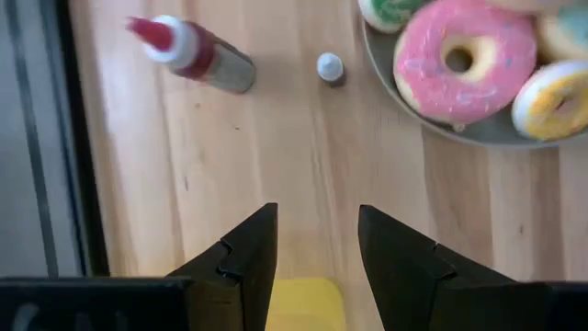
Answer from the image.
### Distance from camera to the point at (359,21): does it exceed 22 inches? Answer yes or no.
No.

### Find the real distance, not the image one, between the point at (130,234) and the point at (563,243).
Somewhere around 371 millimetres.

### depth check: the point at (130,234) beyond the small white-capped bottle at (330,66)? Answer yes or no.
Yes.

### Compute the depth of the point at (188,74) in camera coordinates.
190 millimetres or so.

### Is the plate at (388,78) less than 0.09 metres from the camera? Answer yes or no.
No.

